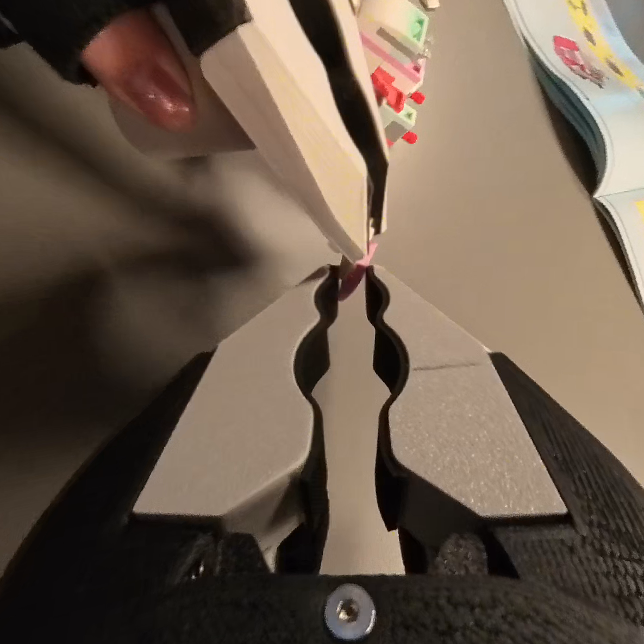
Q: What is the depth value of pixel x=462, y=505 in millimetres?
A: 65
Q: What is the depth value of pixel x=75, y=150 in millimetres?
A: 151
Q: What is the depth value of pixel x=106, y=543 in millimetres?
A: 65
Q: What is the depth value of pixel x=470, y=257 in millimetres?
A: 204
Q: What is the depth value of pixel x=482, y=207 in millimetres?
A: 216
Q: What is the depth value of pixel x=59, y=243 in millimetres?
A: 142
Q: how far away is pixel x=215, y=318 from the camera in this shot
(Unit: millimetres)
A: 153
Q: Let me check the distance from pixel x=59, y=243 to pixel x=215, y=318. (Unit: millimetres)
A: 52
